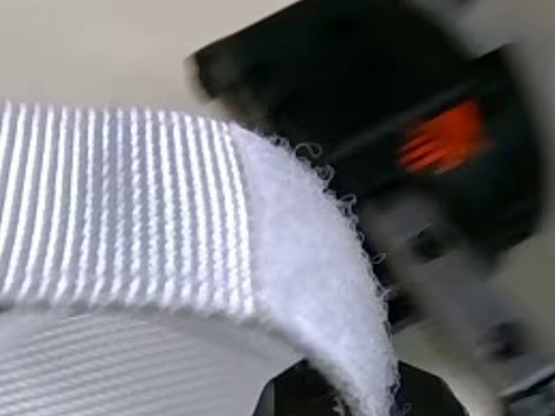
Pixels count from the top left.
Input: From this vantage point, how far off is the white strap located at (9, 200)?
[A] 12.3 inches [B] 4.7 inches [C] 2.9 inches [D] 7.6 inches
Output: [C] 2.9 inches
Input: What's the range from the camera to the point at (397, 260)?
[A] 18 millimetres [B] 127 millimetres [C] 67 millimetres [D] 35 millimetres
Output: [B] 127 millimetres
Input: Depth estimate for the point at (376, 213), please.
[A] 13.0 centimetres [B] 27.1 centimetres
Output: [A] 13.0 centimetres
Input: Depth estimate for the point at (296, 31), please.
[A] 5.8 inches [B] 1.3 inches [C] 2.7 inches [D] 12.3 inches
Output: [A] 5.8 inches
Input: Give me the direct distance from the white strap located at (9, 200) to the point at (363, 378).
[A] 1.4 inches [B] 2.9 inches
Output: [A] 1.4 inches
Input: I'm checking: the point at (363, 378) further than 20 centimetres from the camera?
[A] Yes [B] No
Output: [B] No
